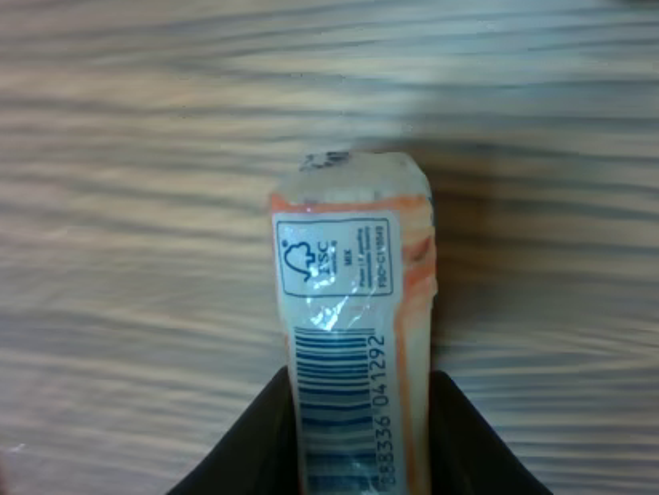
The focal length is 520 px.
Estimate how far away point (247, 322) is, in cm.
14.2
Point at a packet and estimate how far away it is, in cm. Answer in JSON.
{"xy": [351, 207], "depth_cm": 7.7}
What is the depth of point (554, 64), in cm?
12.2
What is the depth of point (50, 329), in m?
0.153
